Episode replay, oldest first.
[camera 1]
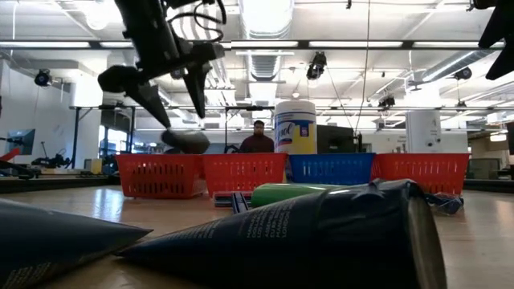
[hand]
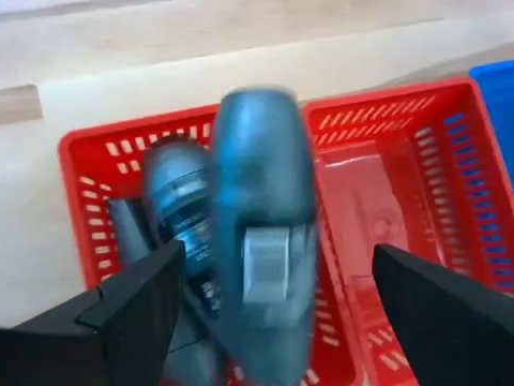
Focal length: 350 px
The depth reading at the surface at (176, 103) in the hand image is 221 mm.
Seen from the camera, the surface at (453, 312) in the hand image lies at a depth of 72 mm.
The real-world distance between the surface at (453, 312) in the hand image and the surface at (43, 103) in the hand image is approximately 224 mm.
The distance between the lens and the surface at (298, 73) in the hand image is 249 mm.
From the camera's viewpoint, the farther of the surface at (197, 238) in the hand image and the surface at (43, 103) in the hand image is the surface at (43, 103) in the hand image.
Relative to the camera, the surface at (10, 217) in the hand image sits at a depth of 187 mm.
